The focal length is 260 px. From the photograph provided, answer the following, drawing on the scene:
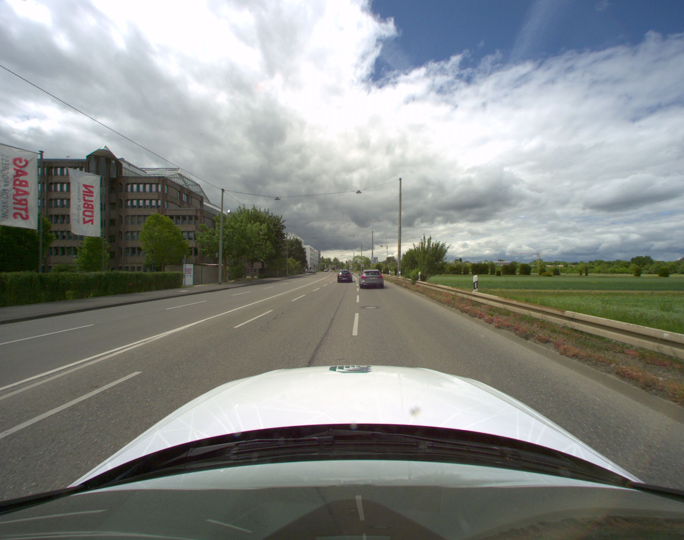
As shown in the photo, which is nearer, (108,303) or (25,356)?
(25,356)

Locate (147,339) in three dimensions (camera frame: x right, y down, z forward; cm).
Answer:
(-450, 158, 578)

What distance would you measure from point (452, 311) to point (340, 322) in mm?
4014

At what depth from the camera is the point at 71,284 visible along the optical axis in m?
13.6

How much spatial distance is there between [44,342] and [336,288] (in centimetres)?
1539

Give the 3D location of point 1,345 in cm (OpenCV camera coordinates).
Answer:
(-755, 166, 561)

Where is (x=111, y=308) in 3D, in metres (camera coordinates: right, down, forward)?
(-10.47, 1.76, 11.37)

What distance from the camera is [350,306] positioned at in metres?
10.4

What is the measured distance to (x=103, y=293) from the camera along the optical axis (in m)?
15.3

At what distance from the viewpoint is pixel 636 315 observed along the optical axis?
35.6ft

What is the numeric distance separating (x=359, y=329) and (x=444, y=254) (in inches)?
483

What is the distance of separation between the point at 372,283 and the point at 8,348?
1605cm

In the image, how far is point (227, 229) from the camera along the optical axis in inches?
1131

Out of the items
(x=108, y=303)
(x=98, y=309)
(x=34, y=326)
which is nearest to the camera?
(x=34, y=326)

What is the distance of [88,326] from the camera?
752cm

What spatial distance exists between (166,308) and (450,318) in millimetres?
11484

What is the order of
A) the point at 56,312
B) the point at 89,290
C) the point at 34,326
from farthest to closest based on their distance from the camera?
the point at 89,290 → the point at 56,312 → the point at 34,326

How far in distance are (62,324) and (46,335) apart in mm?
2171

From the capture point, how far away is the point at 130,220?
48353 millimetres

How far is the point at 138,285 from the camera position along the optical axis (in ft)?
58.2

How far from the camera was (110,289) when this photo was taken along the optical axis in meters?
15.7

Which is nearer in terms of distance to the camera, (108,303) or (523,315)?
(523,315)

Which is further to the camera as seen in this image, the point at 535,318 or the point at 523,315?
the point at 523,315
